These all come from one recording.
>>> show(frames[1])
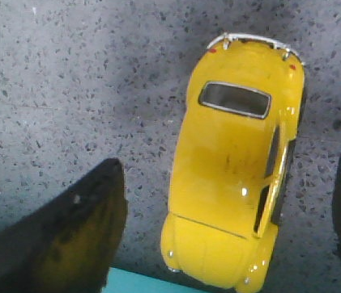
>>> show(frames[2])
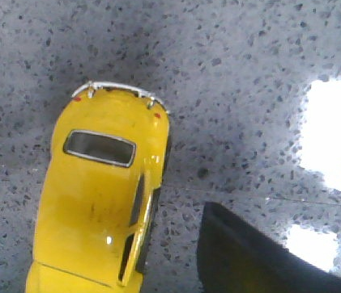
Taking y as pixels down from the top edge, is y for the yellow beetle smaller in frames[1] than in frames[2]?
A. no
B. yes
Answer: B
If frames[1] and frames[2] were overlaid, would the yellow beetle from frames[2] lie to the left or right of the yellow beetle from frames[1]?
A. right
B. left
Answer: B
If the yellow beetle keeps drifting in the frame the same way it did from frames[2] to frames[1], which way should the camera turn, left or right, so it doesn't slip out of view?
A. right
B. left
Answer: A
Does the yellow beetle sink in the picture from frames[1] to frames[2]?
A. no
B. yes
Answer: B
